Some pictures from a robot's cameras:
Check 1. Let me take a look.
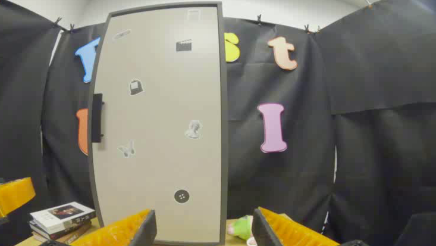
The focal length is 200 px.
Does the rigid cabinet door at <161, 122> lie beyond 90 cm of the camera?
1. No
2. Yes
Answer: 1.
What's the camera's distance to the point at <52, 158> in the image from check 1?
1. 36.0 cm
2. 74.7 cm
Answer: 2.
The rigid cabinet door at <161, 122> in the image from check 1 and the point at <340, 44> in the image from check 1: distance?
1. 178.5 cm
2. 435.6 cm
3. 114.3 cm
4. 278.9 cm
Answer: 3.
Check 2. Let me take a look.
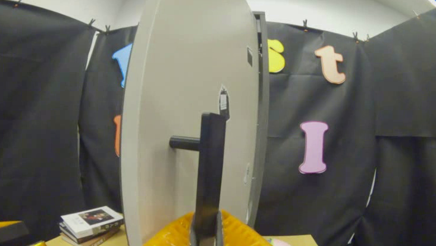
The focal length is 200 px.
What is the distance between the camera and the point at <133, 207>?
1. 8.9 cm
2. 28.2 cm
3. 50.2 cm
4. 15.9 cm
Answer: 1.
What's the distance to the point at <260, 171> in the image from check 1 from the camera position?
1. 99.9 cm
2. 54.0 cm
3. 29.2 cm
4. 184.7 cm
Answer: 1.
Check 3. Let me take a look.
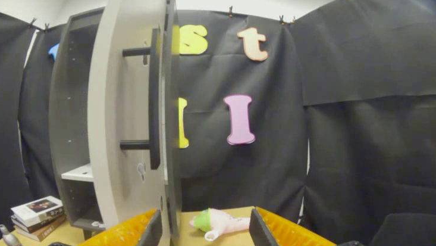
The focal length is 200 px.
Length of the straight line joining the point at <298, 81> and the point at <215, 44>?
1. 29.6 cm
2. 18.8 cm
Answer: 1.
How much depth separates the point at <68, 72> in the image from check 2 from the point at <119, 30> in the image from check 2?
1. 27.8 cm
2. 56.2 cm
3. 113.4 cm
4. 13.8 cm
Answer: 4.
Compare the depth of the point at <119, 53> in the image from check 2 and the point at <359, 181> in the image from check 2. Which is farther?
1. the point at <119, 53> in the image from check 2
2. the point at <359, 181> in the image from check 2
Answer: 1.
